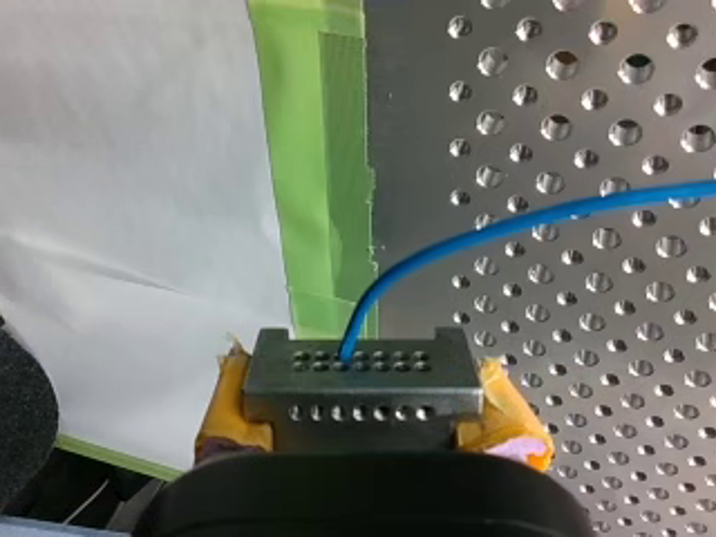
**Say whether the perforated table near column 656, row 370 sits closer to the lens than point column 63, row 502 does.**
Yes.

